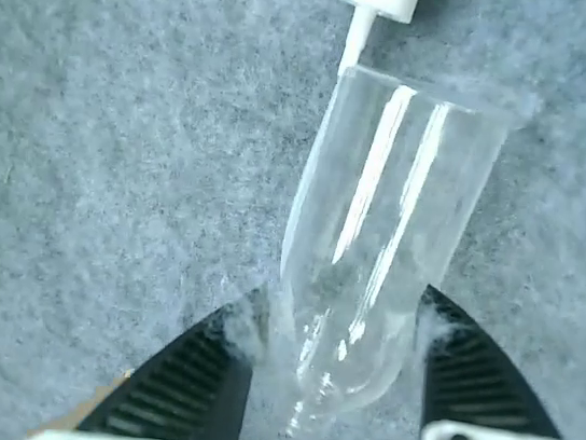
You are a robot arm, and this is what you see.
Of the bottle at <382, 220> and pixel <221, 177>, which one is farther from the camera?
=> pixel <221, 177>
